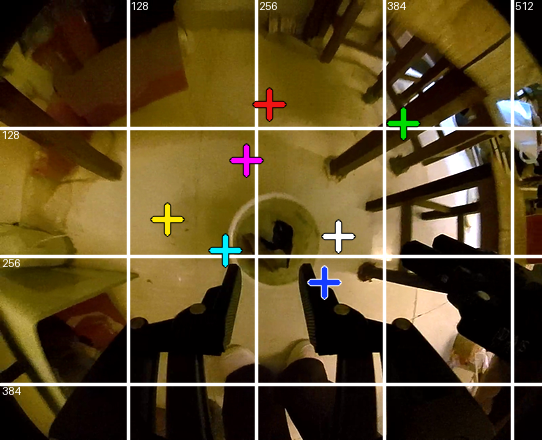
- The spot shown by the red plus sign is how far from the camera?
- 568 mm
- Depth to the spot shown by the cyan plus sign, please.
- 506 mm
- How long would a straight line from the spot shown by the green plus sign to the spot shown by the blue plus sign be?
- 449 mm
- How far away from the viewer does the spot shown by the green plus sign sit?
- 280 mm
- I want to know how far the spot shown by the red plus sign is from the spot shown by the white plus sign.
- 448 mm
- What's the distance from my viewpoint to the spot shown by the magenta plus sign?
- 537 mm
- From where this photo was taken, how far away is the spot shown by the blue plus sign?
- 554 mm
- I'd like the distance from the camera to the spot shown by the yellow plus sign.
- 482 mm
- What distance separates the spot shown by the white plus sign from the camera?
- 572 mm
